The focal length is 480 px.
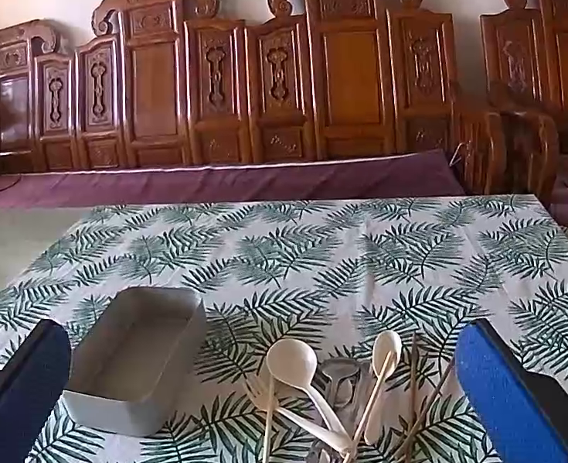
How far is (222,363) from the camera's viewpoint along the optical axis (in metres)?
0.547

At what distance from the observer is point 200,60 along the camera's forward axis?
1.567m

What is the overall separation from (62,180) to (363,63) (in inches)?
45.67

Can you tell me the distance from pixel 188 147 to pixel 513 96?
1124mm

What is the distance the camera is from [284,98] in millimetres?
1542

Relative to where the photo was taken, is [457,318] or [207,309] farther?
[207,309]

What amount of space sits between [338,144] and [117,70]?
0.870m

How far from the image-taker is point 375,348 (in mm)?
523

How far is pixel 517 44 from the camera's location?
1.348 m

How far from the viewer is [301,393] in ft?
1.618

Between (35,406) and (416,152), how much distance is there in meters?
1.516

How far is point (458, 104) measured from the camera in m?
1.315

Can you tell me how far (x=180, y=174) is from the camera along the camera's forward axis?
5.066 feet

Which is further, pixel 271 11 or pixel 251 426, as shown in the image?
pixel 271 11

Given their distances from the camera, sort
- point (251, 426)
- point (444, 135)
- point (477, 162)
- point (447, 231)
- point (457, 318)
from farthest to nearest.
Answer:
point (444, 135)
point (477, 162)
point (447, 231)
point (457, 318)
point (251, 426)

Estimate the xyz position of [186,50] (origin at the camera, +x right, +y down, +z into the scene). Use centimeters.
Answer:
(-34.1, -63.2, 156.7)

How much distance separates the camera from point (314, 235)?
2.711ft

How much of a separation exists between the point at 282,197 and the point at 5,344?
0.844 metres

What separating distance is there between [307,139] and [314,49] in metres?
0.304

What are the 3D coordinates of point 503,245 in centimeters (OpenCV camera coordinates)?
(35.9, 2.7, 72.3)

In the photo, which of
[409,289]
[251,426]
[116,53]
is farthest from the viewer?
[116,53]

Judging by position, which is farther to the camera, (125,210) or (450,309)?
(125,210)

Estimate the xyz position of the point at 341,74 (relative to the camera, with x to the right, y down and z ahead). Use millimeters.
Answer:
(192, -507, 1488)
